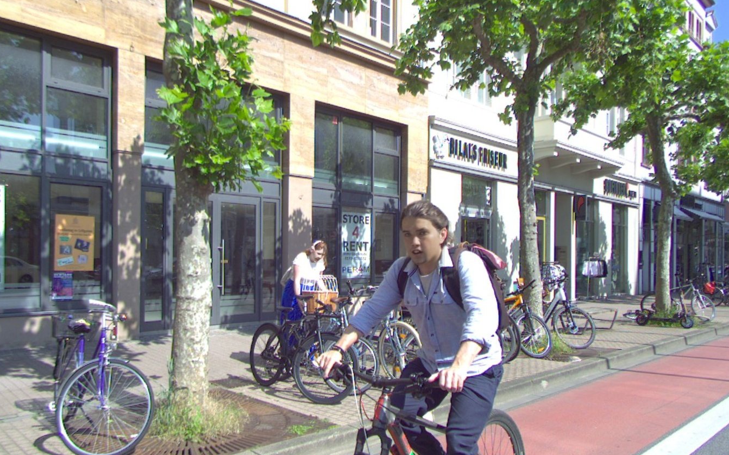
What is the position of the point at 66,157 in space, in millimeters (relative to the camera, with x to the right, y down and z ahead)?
(-4618, -1049, 7928)

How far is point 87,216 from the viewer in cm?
816

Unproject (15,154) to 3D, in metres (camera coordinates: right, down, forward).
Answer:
(-5.09, -1.04, 7.39)

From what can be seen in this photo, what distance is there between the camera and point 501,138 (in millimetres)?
17014

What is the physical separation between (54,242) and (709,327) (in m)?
13.3

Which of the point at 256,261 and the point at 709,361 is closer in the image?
the point at 709,361

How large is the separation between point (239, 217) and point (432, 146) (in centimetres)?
568

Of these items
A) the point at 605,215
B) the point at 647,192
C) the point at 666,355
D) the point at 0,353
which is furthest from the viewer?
the point at 647,192

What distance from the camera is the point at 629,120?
1602 cm

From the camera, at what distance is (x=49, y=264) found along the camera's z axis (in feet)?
25.1

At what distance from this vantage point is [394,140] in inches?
558

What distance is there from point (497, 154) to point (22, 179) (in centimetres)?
1315

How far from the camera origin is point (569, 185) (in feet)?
66.8

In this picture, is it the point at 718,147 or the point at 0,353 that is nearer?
the point at 0,353

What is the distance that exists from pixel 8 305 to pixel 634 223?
24.9 metres

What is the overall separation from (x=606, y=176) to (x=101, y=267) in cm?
2067

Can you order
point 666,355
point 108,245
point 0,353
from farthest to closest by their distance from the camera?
point 666,355, point 108,245, point 0,353

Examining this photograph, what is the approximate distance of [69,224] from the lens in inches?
312

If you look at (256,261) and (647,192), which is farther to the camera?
(647,192)

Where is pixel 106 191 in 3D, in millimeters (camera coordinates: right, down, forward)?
(-4178, -559, 8336)

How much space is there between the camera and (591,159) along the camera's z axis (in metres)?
20.6

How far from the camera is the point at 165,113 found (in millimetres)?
4240

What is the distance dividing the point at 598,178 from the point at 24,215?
2026 cm
